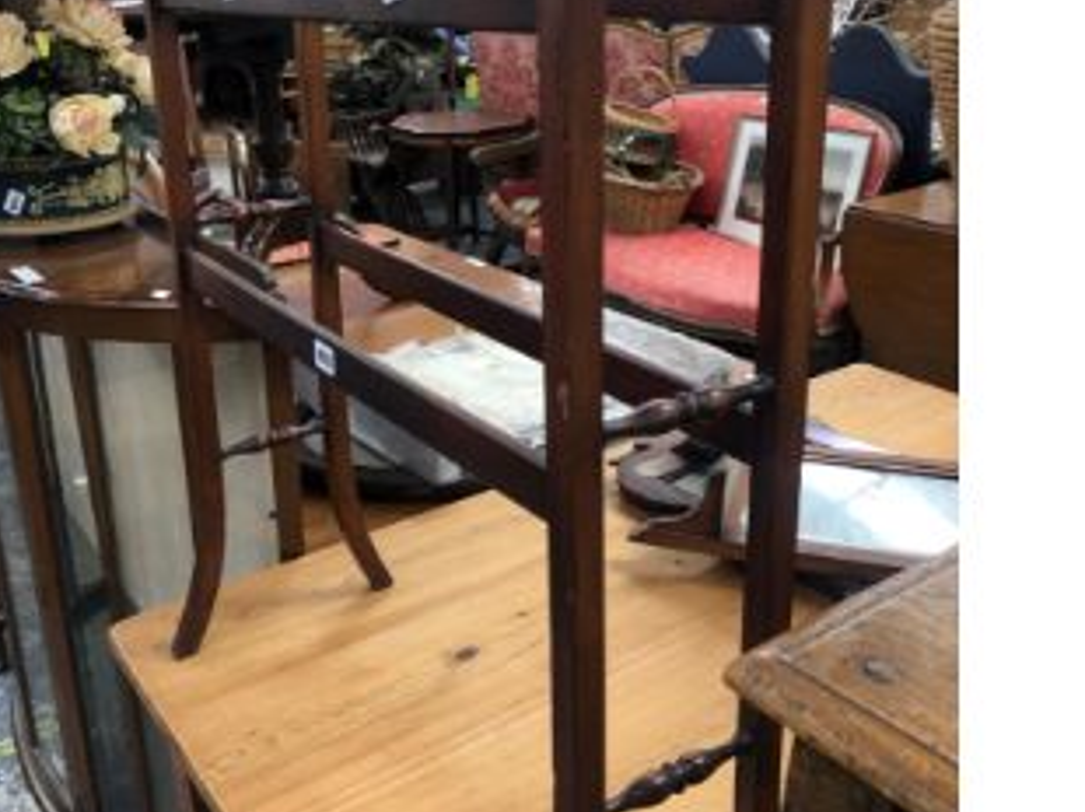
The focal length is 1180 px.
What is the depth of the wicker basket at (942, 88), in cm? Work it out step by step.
Opposite edges: (953, 0), (953, 182)
Actual size ≈ 34.6 cm
Size in pixels = 182 - 0 = 182 px
Distance from the camera = focal length * actual size / size in pixels = 1180 * 34.6 / 182 = 224.3 cm
